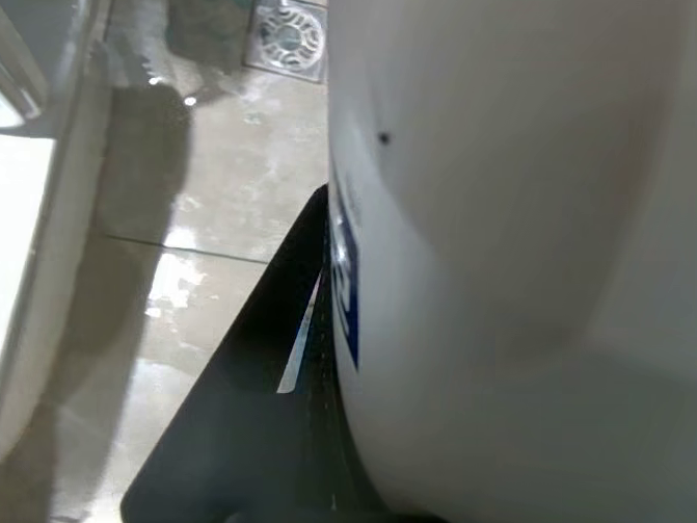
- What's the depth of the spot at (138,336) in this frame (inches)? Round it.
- About 33 in
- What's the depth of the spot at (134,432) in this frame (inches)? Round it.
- About 32 in
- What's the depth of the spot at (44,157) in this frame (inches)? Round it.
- About 17 in
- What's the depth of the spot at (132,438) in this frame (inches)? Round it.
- About 32 in
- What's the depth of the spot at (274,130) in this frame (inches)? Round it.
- About 34 in
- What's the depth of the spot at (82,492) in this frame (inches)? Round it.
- About 32 in
